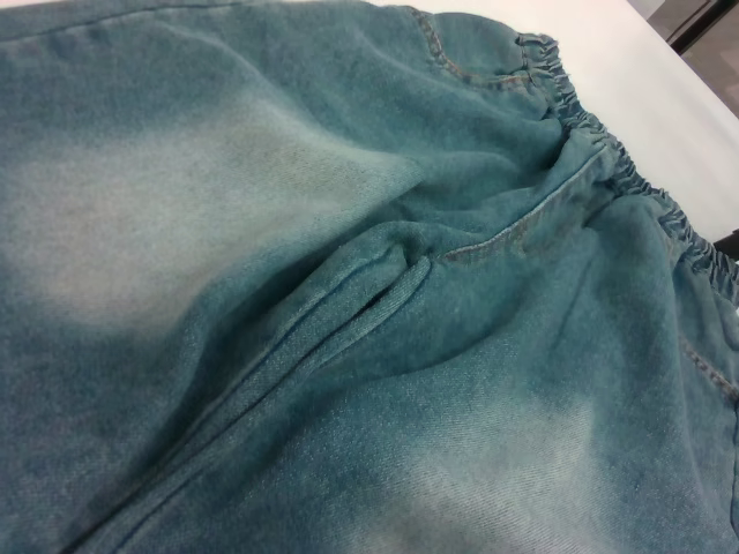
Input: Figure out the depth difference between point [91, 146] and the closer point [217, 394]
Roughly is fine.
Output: 5 centimeters
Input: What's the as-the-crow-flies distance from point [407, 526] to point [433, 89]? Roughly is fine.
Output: 26 centimeters
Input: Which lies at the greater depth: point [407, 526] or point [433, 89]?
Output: Point [433, 89]
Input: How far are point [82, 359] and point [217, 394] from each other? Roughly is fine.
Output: 4 centimeters
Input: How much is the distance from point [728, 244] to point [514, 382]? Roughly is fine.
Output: 29 centimeters
